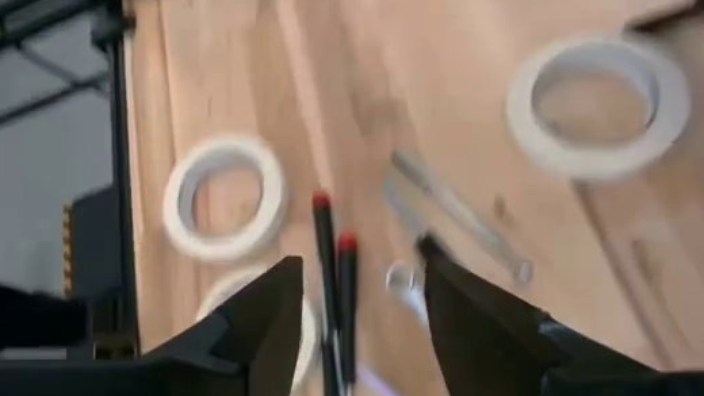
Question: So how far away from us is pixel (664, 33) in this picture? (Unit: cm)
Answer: About 34.4 centimeters

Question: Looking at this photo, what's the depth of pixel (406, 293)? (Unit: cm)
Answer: About 32.0 centimeters

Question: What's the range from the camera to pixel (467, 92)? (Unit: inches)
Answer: About 14.4 inches

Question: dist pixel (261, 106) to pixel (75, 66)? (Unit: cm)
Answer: About 187.0 centimeters

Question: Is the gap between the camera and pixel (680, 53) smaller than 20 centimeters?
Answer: No

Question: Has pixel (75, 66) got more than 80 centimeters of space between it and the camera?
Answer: Yes

